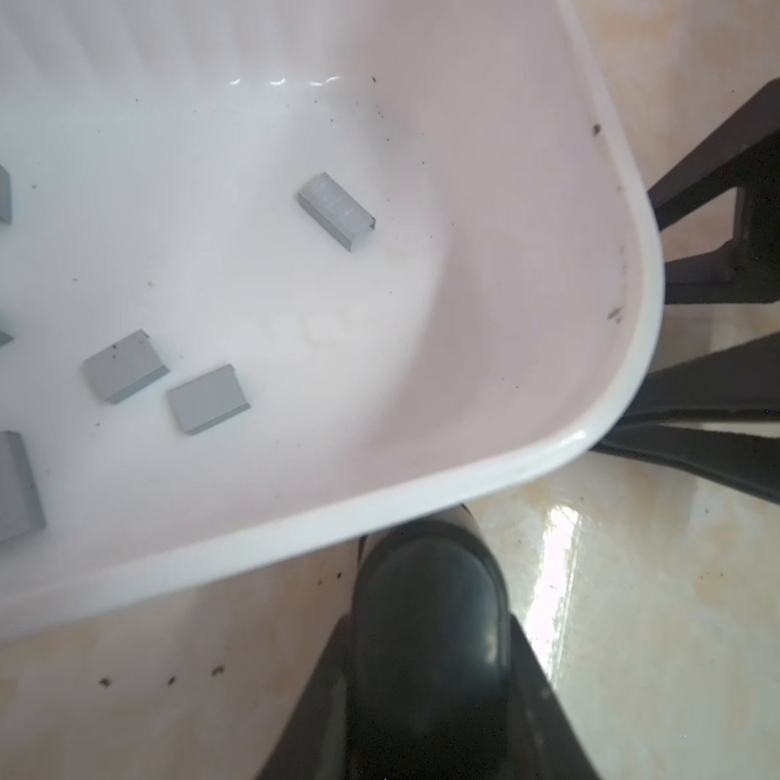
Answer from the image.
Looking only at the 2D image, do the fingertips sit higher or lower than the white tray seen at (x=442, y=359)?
lower
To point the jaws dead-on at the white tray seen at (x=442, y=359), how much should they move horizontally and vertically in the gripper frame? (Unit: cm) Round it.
1 to the right; 3 up
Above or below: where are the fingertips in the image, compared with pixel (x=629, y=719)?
above
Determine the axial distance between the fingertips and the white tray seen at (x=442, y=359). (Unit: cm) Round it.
8
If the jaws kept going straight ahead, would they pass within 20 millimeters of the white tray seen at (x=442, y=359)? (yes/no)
no
